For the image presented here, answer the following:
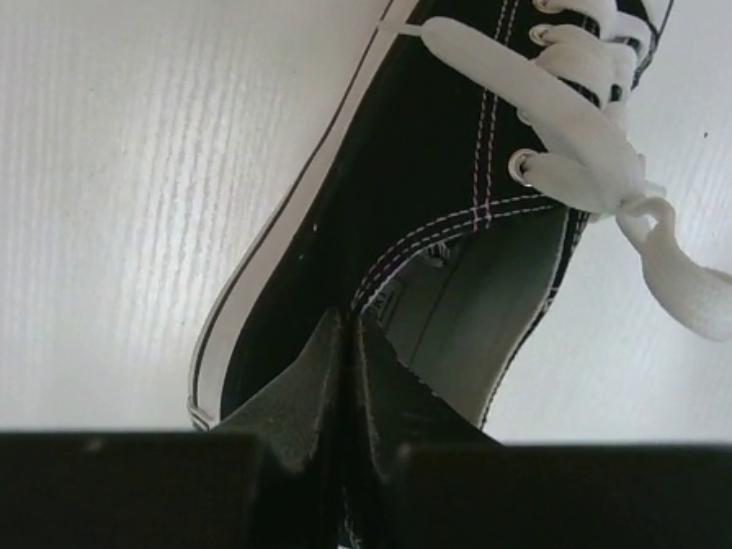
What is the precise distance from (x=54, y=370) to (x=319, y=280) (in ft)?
0.596

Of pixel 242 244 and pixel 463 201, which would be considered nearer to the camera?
pixel 463 201

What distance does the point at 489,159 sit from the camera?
0.182 m

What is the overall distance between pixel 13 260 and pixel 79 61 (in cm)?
9.1

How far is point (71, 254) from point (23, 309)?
34mm

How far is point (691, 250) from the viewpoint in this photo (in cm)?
29.9

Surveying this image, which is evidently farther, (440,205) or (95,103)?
(95,103)

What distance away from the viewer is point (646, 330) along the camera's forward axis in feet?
1.013

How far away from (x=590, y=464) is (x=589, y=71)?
7.20 inches

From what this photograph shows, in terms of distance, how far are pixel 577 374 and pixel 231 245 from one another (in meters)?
0.175

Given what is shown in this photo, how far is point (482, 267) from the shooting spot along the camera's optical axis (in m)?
0.187

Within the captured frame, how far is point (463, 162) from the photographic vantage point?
18.1cm

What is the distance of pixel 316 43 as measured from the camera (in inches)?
10.18

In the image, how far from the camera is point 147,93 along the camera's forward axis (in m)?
0.259

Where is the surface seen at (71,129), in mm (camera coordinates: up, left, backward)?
(60, 123, -261)

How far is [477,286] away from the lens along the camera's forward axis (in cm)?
18.7

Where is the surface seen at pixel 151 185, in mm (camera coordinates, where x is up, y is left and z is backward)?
(38, 92, -270)

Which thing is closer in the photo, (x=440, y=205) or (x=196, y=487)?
(x=196, y=487)

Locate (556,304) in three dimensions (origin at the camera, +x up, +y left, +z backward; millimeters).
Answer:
(-14, -89, -301)

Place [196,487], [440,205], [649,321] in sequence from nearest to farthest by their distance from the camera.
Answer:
[196,487]
[440,205]
[649,321]

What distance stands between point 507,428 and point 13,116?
264mm

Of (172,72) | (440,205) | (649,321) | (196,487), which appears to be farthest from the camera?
(649,321)

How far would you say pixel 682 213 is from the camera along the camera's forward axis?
29.3 cm
